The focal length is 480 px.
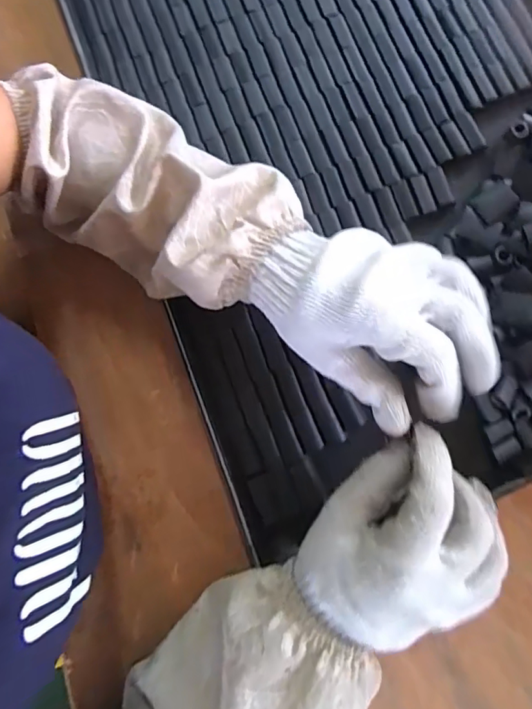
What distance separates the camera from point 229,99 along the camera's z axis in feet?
1.181

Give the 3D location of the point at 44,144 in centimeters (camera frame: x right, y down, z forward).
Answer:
(-13.4, -13.2, 28.6)

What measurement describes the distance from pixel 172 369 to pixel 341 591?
0.185 meters

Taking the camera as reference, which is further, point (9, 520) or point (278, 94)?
point (278, 94)

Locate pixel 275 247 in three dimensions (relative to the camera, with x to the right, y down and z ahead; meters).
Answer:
(0.007, -0.067, 0.275)

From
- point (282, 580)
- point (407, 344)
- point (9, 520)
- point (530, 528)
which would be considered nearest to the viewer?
point (407, 344)

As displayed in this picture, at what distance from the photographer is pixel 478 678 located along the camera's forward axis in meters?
0.364

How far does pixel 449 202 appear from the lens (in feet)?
1.131

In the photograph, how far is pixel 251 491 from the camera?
1.207 feet

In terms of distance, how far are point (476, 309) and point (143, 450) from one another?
25.8cm

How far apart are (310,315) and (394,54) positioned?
0.845ft

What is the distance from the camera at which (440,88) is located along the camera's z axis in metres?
0.342

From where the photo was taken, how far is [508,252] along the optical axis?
0.331m

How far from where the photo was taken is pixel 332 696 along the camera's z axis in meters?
0.293

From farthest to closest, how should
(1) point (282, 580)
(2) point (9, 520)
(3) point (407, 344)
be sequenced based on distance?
(1) point (282, 580) → (2) point (9, 520) → (3) point (407, 344)

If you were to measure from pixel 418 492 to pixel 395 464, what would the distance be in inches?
1.21

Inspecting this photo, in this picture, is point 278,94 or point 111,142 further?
point 278,94

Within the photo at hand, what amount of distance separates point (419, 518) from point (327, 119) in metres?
0.290

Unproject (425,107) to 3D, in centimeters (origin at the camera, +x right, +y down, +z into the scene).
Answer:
(13.2, -20.4, 34.2)

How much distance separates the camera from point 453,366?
256 millimetres

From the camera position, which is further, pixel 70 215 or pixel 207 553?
pixel 207 553

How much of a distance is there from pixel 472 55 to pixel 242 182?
0.795 feet

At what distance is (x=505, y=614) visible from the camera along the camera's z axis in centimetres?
36.0
